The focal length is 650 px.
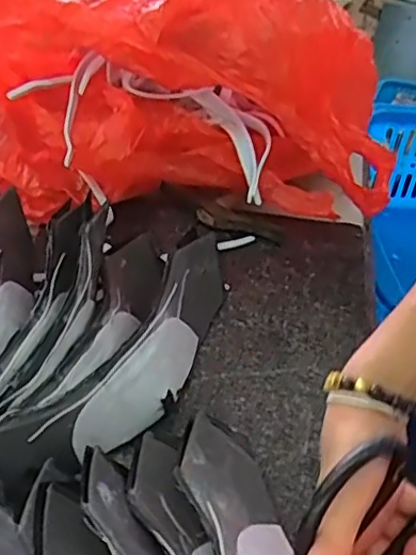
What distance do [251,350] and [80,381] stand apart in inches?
6.73

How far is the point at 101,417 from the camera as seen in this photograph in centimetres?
49.6

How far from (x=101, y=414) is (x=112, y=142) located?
9.98 inches

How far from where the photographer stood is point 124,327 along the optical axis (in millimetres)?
542

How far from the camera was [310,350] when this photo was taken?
1.947ft

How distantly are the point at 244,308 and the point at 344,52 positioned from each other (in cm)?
25.4

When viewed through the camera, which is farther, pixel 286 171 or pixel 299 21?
pixel 286 171

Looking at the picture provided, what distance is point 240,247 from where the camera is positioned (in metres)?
0.661

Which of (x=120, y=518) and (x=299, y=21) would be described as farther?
(x=299, y=21)

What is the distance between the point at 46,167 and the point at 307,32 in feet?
0.965

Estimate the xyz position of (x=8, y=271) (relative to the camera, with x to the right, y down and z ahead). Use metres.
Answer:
(-0.167, -0.005, 0.538)

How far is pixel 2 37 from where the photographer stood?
640mm

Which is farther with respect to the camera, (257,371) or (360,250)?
(360,250)

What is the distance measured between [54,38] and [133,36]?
95mm

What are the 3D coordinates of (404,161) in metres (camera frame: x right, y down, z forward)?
(0.323, -0.189, 1.099)

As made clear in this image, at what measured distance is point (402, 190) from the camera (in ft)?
3.717

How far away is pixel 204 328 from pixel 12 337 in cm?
17.7

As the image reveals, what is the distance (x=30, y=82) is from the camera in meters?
0.639

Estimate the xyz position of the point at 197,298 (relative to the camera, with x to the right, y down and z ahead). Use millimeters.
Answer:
(-9, 19, 588)

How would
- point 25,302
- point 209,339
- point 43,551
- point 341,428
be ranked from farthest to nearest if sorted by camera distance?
point 209,339 > point 25,302 > point 43,551 > point 341,428

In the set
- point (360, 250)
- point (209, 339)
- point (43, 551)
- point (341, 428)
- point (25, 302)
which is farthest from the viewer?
point (360, 250)

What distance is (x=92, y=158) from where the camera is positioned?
0.617 metres

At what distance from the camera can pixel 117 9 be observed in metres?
0.588
